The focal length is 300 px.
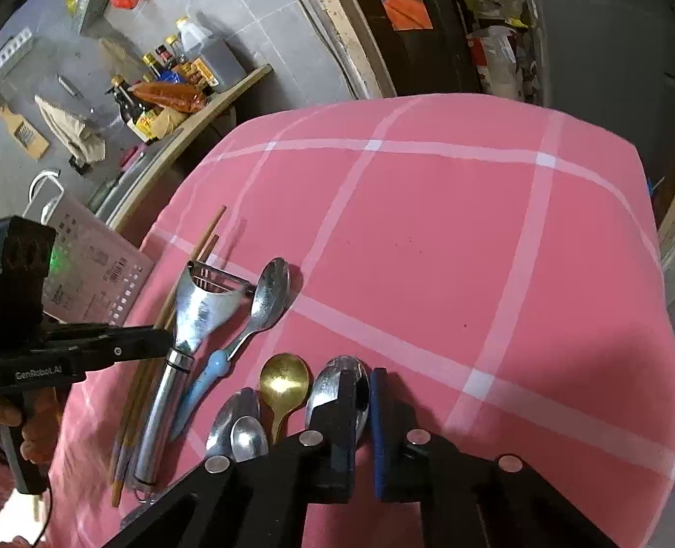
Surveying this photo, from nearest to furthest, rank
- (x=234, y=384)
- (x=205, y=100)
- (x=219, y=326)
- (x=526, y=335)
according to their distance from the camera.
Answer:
(x=526, y=335) → (x=234, y=384) → (x=219, y=326) → (x=205, y=100)

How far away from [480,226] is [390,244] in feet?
0.139

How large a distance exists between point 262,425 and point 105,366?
0.351 feet

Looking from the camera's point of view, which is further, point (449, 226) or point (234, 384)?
point (234, 384)

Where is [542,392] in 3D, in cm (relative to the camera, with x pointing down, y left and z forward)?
(3.9, -6.9, 7.9)

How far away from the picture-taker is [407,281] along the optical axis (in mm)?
125

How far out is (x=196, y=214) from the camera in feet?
0.881

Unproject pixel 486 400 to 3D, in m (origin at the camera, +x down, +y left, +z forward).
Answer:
(0.043, -0.052, 0.088)

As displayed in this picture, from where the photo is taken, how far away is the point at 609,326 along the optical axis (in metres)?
0.073

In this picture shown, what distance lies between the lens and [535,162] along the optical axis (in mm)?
111

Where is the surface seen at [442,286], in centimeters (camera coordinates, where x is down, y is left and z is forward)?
(0.5, -4.2, 11.6)

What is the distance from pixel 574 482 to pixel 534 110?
0.199 m

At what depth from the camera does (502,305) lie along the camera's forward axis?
9.9cm

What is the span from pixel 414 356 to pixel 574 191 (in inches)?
3.96

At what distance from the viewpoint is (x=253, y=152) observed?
0.250m

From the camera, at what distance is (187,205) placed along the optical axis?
11.57 inches

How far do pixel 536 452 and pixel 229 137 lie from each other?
0.423 meters

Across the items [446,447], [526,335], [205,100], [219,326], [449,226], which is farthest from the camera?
[205,100]

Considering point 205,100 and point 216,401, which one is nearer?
point 216,401

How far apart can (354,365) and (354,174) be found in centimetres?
10.9

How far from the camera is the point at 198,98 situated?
59.3 centimetres

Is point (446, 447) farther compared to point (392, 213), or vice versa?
point (392, 213)

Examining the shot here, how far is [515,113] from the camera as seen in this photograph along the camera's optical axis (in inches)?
5.53
